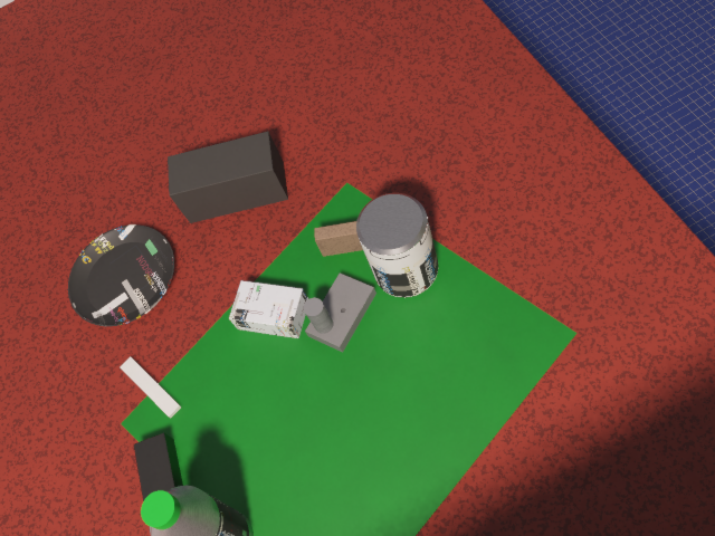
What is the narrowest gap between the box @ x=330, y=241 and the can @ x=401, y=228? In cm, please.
1.6 cm
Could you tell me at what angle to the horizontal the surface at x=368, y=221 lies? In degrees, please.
0°
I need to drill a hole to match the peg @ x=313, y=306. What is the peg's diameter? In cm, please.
2.1 cm
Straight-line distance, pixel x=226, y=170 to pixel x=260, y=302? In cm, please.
17.0 cm
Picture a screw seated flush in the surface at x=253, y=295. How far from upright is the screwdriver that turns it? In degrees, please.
0°
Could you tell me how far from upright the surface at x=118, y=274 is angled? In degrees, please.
90°
